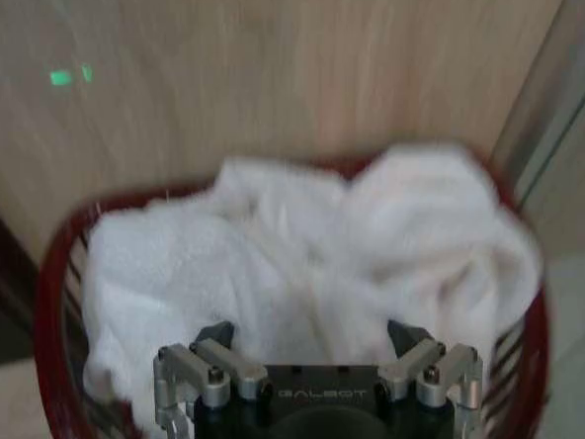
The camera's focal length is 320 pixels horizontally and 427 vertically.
the surface at column 74, row 138 distance from viewpoint: 24.8 cm
the surface at column 279, row 87 camera depth: 26.1 cm
the surface at column 70, row 241 range from camera: 26.7 cm
range to the surface at column 79, row 304: 26.1 cm
range to the surface at column 251, row 94: 25.9 cm
true distance the surface at column 70, row 241 to the surface at column 41, row 130: 6.9 cm
direct distance the surface at column 74, row 138–the surface at column 79, row 304: 9.9 cm
